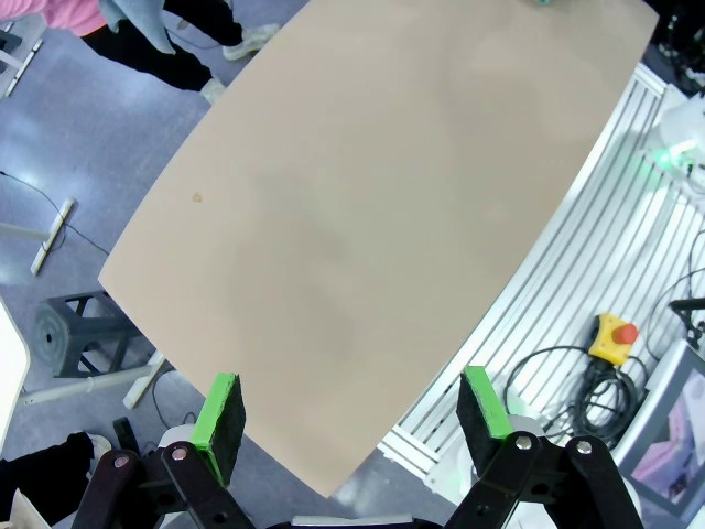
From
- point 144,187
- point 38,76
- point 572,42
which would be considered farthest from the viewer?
point 38,76

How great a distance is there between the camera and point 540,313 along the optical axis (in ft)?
2.27

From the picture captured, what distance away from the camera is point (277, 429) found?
0.61 meters

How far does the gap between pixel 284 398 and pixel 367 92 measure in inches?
20.62

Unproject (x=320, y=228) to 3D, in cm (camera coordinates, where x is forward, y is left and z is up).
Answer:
(62.5, 4.9, 6.8)

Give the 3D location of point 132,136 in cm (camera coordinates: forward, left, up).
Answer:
(173.0, 110.3, 68.4)

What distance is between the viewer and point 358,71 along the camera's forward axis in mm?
637

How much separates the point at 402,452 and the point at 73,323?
132.8 centimetres

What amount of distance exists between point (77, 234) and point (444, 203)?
1948mm

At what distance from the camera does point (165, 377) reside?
1590mm

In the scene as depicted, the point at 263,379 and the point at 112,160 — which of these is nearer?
the point at 263,379

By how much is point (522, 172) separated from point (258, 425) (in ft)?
1.95

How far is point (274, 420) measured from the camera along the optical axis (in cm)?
61.2

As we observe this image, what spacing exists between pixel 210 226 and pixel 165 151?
130.6 cm

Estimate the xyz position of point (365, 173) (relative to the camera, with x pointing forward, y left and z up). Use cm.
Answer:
(62.1, -2.2, 15.5)

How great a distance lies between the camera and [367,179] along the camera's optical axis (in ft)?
2.03

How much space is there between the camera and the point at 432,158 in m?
0.61

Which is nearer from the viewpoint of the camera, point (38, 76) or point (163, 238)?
point (163, 238)

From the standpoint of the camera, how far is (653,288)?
2.160ft

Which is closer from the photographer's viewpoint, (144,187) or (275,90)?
(275,90)

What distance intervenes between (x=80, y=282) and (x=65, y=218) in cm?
38.6

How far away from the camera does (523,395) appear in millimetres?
684

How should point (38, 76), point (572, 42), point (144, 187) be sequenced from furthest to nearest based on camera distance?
point (38, 76), point (144, 187), point (572, 42)
